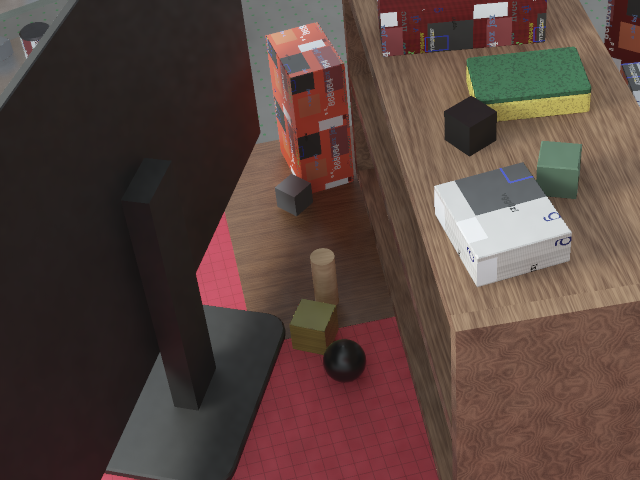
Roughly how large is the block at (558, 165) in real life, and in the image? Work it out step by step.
Real size ≈ 4.2 cm
Edges: (555, 196), (561, 142)
Size in the image = √((561 - 555)² + (196 - 142)²) = 54 px
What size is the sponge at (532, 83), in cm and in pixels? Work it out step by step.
Real size ≈ 9.9 cm
Edges: (469, 91), (587, 78)
Size in the image = √((587 - 469)² + (91 - 78)²) = 119 px
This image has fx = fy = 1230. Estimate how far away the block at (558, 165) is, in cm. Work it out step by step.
Distance from the camera = focal length × real size / size in the image = 1230 × 4.2 / 54 = 95.7 cm
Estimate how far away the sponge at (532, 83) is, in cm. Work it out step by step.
Distance from the camera = focal length × real size / size in the image = 1230 × 9.9 / 119 = 102.3 cm
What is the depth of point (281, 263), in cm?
134.1
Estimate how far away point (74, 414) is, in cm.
97.5
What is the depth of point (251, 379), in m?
1.212
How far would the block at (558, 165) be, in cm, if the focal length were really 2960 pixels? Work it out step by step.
Distance from the camera = focal length × real size / size in the image = 2960 × 4.2 / 54 = 230.2 cm
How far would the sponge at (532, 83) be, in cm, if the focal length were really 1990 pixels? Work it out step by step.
Distance from the camera = focal length × real size / size in the image = 1990 × 9.9 / 119 = 165.6 cm
